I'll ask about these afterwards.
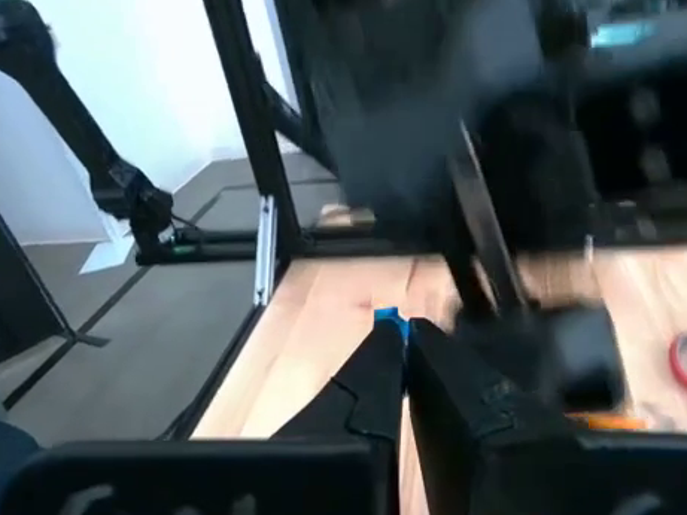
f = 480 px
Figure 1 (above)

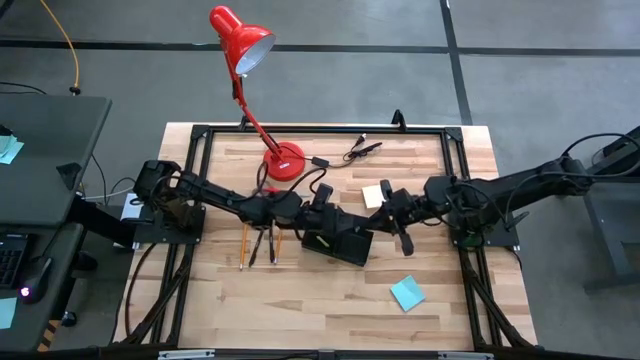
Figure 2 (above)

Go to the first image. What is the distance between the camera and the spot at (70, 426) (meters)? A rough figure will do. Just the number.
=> 1.7
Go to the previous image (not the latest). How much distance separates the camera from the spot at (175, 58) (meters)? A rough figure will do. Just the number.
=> 3.1
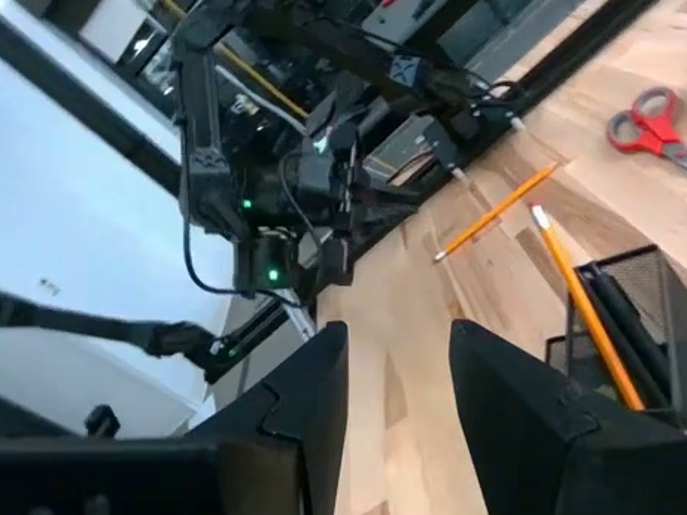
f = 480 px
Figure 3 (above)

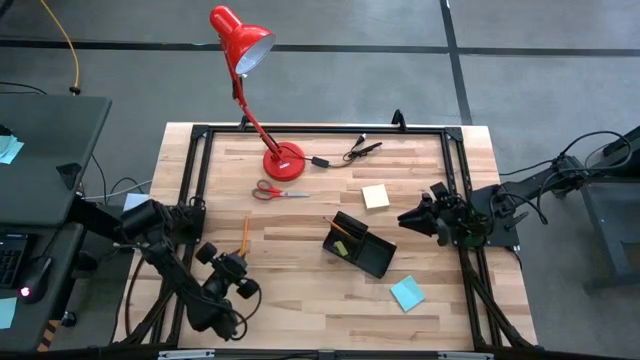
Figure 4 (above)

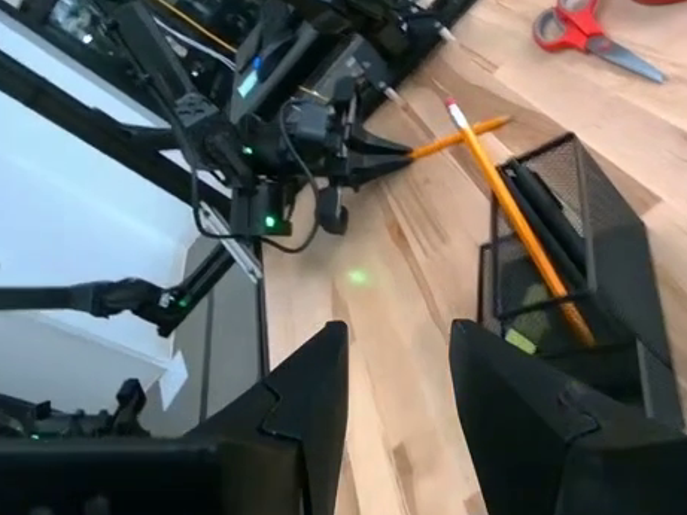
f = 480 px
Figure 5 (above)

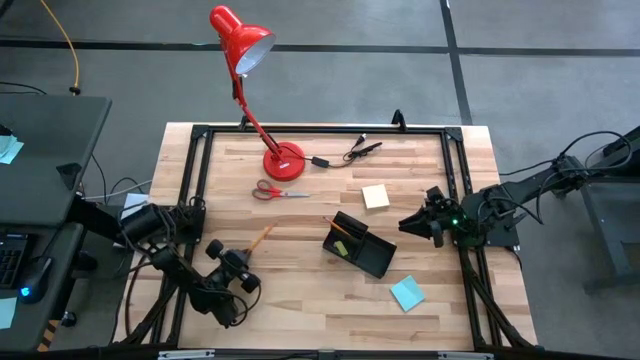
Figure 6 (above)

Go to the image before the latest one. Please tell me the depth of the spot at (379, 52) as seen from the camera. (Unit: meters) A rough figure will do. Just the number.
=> 0.7
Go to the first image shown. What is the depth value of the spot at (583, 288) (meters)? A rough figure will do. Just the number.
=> 0.6
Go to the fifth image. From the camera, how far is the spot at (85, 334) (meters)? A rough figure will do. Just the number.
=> 2.9
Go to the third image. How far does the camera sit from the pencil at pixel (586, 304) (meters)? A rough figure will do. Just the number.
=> 0.3
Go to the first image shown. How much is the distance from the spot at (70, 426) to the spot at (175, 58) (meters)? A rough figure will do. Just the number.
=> 2.3
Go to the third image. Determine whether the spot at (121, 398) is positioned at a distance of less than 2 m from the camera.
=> No.
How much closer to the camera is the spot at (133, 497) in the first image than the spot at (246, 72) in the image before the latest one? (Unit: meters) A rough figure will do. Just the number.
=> 1.2
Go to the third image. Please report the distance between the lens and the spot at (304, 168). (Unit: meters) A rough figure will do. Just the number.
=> 0.5
